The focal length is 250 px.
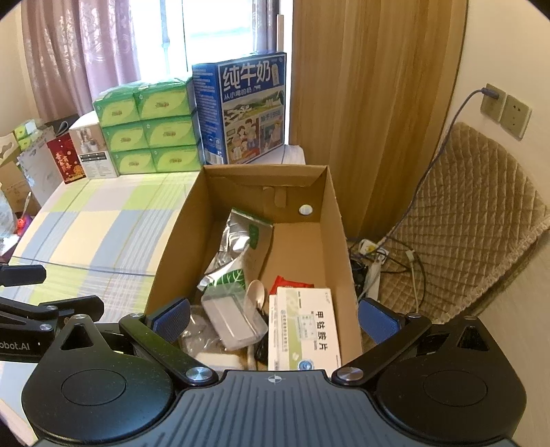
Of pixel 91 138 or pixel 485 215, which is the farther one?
pixel 91 138

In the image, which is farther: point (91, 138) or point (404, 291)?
point (404, 291)

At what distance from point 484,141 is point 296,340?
24.58 inches

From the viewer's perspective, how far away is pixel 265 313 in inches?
14.41

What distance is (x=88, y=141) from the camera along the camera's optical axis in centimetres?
54.2

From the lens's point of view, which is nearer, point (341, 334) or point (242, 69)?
point (341, 334)

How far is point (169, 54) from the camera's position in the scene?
4.149 feet

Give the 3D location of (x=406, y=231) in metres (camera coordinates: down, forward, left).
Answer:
(-0.022, 0.780, -0.440)

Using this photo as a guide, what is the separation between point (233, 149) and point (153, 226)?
0.260m

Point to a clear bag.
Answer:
(230, 320)

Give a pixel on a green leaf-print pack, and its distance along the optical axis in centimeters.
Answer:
[229, 277], 37.0 centimeters

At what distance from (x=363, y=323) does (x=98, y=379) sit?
0.385 ft

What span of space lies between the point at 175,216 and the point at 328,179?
1.075ft

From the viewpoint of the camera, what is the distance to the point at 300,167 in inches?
16.14

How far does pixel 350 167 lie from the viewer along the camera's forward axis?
78.4 cm

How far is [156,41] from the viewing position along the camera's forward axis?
1.145 meters

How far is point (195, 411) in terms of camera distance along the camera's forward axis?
4.3 cm

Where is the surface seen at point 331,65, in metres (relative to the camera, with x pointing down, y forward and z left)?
(-0.445, 0.547, -0.150)

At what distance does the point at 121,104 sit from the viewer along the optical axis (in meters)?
0.473
